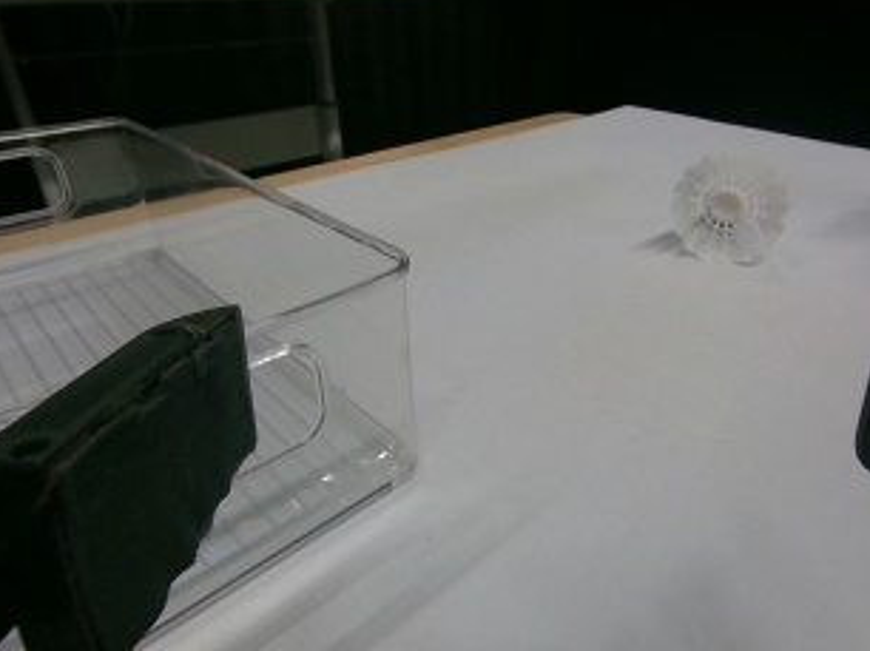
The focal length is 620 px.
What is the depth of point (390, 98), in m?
1.553
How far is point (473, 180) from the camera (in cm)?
48.9
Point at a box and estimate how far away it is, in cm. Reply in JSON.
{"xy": [81, 231], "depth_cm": 36.1}
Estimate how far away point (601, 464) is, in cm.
21.5
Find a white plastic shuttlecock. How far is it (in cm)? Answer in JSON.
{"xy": [729, 191], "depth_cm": 36.2}
